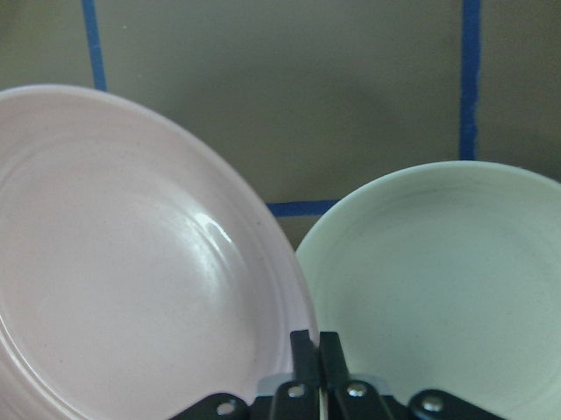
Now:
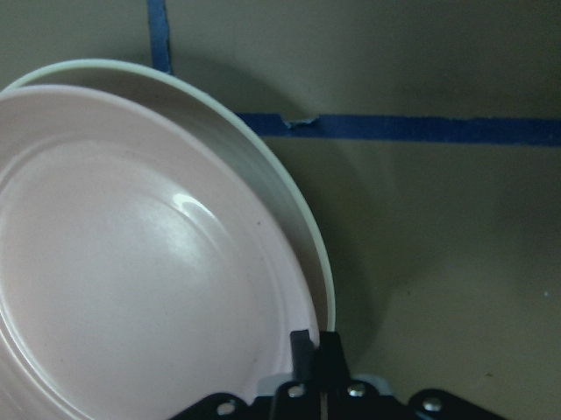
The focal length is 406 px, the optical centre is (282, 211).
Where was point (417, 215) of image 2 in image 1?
out of view
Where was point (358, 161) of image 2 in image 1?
out of view
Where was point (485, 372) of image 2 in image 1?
out of view
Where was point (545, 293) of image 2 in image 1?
out of view
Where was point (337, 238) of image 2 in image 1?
out of view
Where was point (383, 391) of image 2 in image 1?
on the gripper
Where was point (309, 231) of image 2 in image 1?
out of view
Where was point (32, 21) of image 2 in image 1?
[349, 133]
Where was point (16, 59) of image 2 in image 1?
[328, 161]
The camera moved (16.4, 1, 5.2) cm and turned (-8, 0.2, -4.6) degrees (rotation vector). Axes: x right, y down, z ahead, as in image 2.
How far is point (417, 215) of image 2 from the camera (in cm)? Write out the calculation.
In image 1: out of view, so can't triangulate
Estimated depth ≈ 16.9 cm
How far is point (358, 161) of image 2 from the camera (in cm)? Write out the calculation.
In image 1: out of view, so can't triangulate
Estimated depth ≈ 16.9 cm
